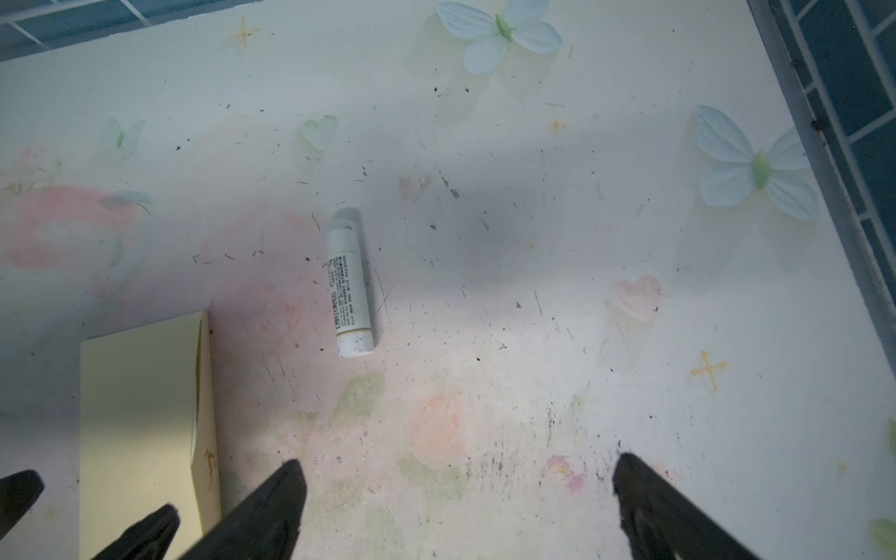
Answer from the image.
<question>Going 30 centimetres along the direction the fingers point: short of the small white glue stick @ column 350, row 286 still?</question>
<answer>no</answer>
<question>Shift the hand to face the metal rail @ column 818, row 147: how much over and up or down? A rough figure will do.</question>
<answer>right by 29 centimetres, then up by 7 centimetres</answer>
<question>left or right to line up w/ the small white glue stick @ column 350, row 286?</question>
<answer>left</answer>
<question>What is the projected distance from the fingertips to the metal rail @ column 818, row 147 along the approach direction? A rough figure will do.</question>
<answer>21 centimetres</answer>
